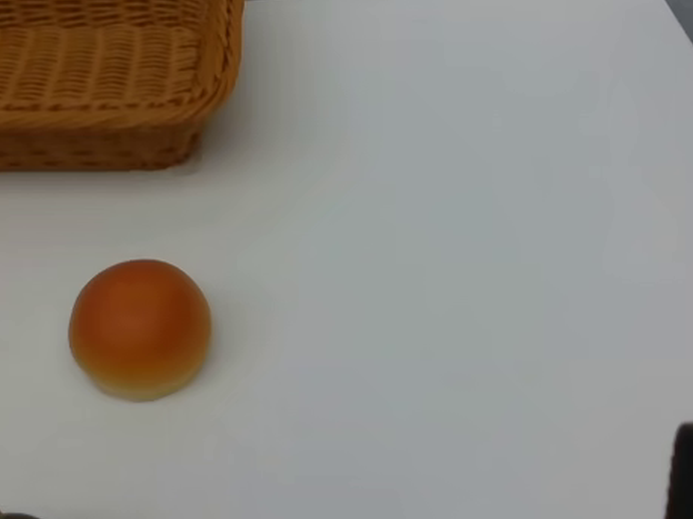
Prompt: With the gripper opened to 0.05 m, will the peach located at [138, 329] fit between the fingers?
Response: no

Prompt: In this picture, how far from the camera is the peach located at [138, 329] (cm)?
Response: about 41.2 cm

